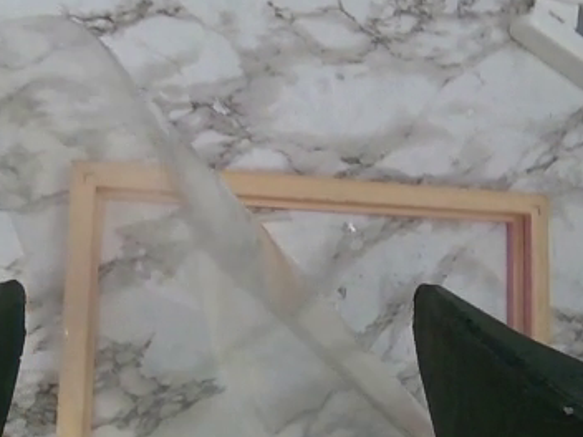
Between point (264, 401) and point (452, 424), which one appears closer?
point (452, 424)

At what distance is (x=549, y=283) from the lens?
1.578 feet

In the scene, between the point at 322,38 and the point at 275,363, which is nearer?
the point at 275,363

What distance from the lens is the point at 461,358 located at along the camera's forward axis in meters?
0.119

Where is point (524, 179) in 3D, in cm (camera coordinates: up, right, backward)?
(3.0, 17.6, -50.5)

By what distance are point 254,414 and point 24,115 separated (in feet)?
0.794

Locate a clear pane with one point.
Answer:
(211, 292)

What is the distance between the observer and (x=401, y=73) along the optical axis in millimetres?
481

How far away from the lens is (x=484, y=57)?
504 millimetres

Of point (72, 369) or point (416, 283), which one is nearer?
point (72, 369)

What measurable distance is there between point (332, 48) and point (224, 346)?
221mm

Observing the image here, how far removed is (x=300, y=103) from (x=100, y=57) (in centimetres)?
13.9

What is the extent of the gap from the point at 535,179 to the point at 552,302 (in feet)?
0.308

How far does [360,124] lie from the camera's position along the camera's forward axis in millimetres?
467

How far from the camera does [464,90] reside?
1.626ft

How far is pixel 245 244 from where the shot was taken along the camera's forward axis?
1.419ft

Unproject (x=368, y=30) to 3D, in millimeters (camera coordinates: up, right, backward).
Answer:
(137, 55, -476)

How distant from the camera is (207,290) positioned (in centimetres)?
42.2
